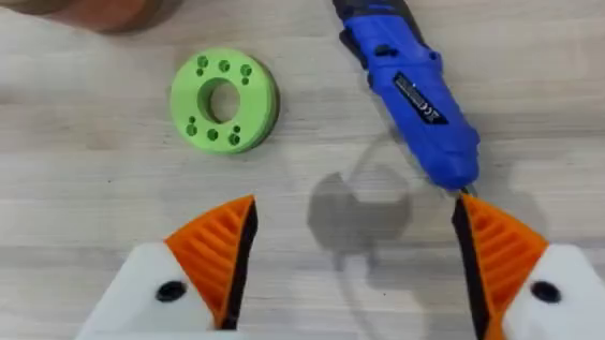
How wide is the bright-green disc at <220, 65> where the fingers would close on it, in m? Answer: Maybe 0.091 m.
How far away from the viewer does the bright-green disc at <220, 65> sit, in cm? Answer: 32.7 cm, roughly.
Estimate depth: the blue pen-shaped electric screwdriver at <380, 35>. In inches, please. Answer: 10.5 in or so.
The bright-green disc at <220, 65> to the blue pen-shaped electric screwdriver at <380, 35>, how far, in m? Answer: approx 0.142 m
